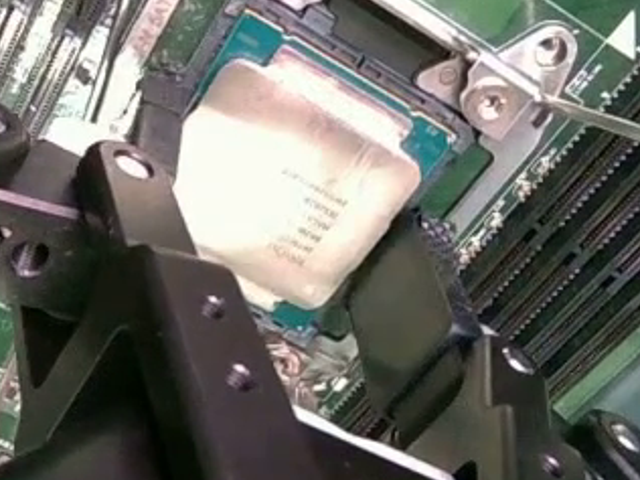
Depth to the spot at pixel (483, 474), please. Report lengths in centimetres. 9.5 cm
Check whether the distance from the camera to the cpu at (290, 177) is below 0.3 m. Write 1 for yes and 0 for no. 1
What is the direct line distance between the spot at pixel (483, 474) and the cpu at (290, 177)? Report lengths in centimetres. 7.1 cm
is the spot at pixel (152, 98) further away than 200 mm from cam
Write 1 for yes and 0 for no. 0
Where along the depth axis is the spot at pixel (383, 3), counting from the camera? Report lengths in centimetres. 13.5 cm
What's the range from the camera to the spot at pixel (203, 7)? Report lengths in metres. 0.140 m
